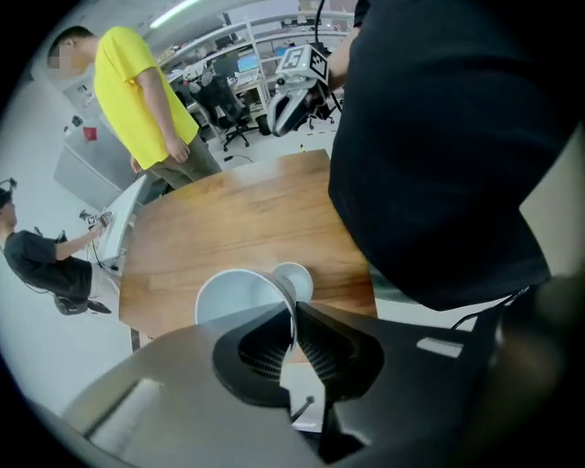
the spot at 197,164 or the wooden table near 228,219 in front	The wooden table near 228,219
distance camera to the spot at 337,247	31.4 cm
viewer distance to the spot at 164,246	39.5 cm
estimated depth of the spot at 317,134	171.9 cm
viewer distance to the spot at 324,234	33.1 cm
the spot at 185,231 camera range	40.1 cm
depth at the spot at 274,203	38.6 cm
